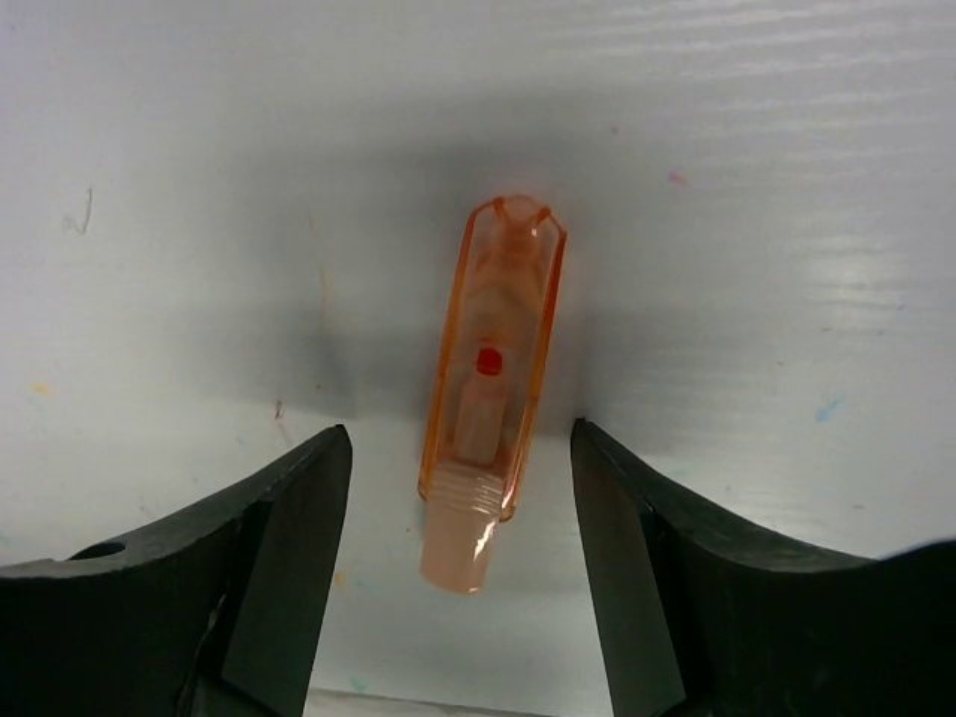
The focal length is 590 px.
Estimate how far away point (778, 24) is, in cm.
10.2
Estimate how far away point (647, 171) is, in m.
0.117
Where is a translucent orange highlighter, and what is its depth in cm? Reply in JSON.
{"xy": [499, 320], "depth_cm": 13.2}
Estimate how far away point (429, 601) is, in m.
0.194
